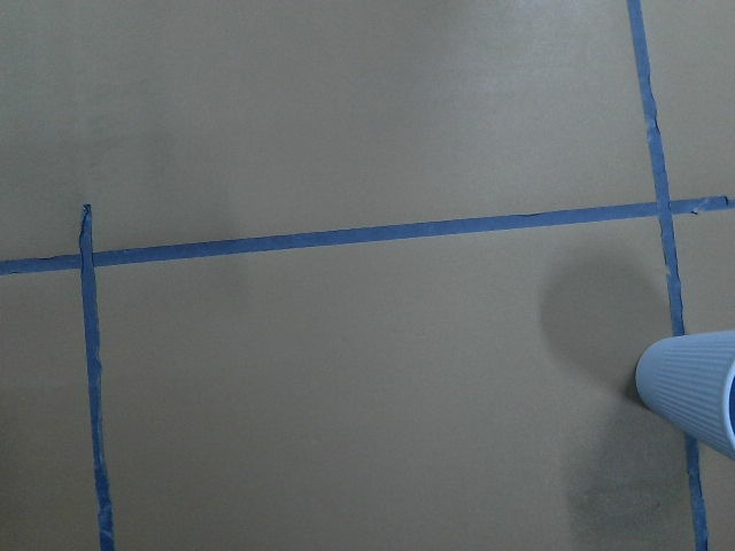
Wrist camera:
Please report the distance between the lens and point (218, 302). Approximately 36.3cm.
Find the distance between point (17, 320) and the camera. Approximately 35.7cm.
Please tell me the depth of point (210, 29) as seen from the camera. Approximately 37.4cm.
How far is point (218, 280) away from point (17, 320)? Approximately 13.6cm.
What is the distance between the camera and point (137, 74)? Approximately 37.0cm.
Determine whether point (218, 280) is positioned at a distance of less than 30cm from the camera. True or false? False.
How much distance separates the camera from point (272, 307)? Approximately 36.4cm.
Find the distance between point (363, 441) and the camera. Approximately 36.1cm.
